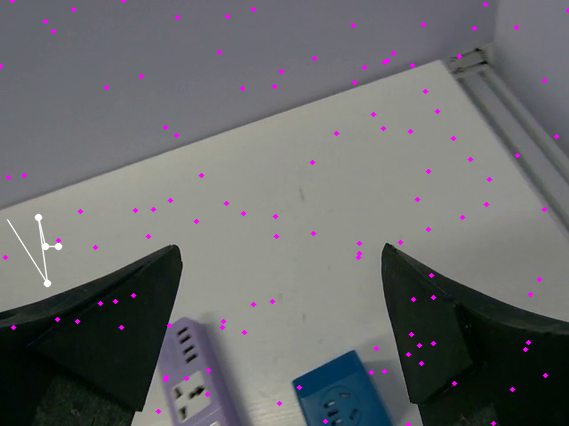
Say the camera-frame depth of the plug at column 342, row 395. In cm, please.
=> roughly 26.5 cm
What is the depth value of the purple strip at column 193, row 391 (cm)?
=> roughly 32.8 cm
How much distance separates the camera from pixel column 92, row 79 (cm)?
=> roughly 46.8 cm
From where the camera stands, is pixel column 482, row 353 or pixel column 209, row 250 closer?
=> pixel column 482, row 353
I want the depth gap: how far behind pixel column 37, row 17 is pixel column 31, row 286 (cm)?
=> roughly 10.9 cm
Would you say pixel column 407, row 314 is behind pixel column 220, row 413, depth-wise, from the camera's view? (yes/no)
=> no
